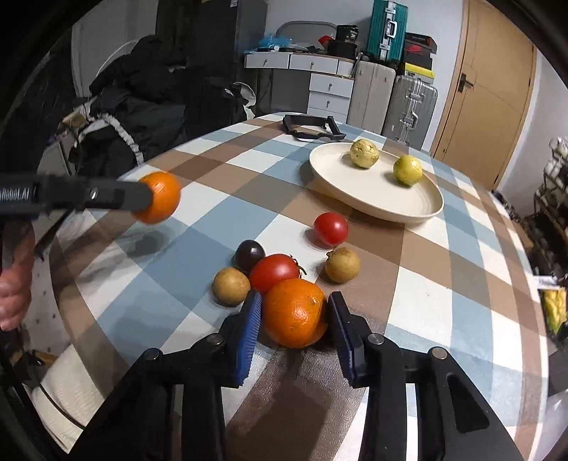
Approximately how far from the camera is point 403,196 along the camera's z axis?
279 millimetres

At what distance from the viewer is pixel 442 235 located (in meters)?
0.236

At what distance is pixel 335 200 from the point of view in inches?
10.13

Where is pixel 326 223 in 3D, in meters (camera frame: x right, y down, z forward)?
(0.028, -0.019, 0.187)

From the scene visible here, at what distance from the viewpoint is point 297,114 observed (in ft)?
1.878

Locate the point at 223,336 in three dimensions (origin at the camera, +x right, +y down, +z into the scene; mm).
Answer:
(-29, 38, 82)

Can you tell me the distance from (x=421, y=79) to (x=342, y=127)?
1485mm

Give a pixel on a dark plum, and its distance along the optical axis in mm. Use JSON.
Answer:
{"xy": [250, 254], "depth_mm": 160}

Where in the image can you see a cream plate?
(373, 202)

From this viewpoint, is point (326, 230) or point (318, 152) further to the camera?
point (318, 152)

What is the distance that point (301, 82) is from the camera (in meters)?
1.816

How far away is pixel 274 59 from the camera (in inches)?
53.09

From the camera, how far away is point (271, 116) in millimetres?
532

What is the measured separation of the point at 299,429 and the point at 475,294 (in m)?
0.219

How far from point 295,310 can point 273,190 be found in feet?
0.589

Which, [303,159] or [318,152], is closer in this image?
[318,152]

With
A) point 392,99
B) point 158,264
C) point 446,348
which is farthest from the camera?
point 392,99

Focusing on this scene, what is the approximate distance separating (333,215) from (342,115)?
5.809 ft

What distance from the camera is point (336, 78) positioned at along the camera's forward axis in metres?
1.347
